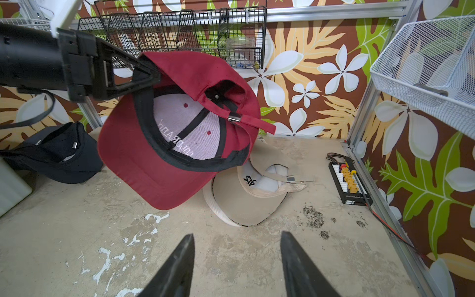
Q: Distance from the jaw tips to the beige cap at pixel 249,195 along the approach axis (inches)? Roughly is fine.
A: 11 inches
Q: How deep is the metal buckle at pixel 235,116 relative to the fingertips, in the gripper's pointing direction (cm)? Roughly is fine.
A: 20 centimetres
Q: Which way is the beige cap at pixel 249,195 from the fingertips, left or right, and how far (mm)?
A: Right: 32 millimetres
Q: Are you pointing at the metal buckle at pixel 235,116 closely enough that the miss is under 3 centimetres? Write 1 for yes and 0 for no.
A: 1
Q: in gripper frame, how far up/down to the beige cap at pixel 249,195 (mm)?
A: Down: 208 millimetres
